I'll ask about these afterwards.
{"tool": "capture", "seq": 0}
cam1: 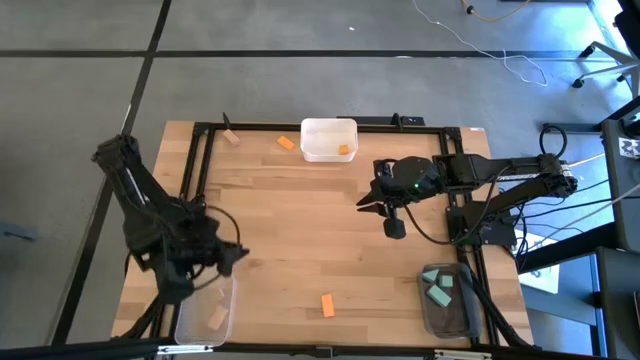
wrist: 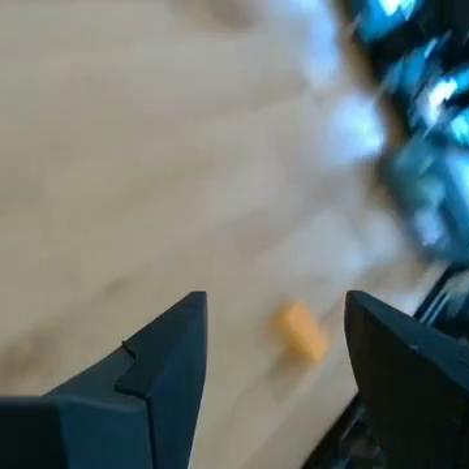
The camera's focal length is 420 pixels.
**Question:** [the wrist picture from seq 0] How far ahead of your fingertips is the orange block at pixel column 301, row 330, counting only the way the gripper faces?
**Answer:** 290 millimeters

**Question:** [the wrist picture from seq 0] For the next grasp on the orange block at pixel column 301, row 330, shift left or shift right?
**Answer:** Right

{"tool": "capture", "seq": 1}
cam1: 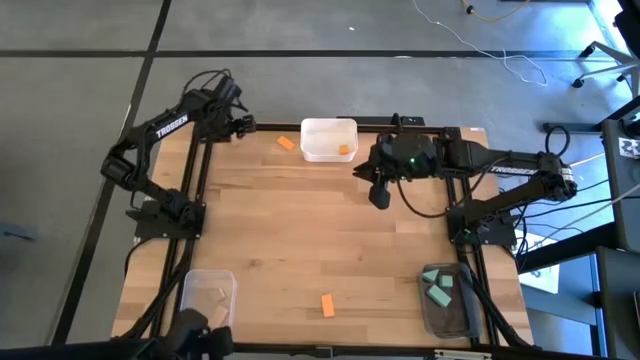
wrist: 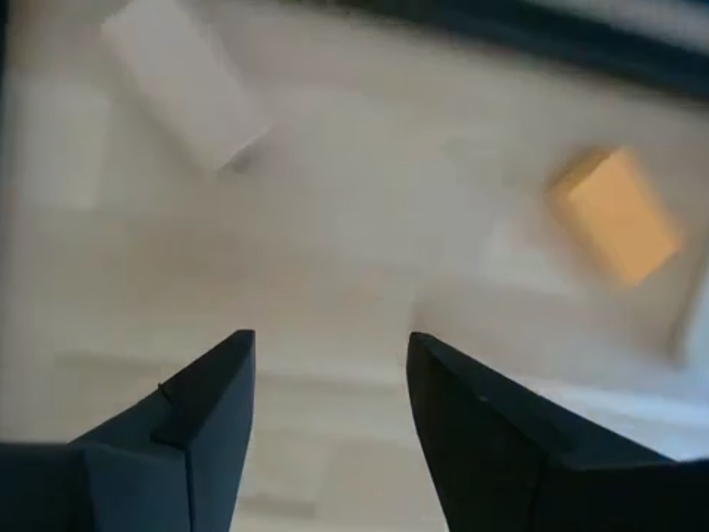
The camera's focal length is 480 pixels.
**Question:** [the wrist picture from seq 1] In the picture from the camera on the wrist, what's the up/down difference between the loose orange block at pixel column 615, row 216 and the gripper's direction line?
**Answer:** Up 2 millimeters

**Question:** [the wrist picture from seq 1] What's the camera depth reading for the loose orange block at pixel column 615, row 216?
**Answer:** 230 millimeters

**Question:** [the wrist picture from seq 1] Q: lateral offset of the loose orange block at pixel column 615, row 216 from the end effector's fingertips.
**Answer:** Right 150 millimeters

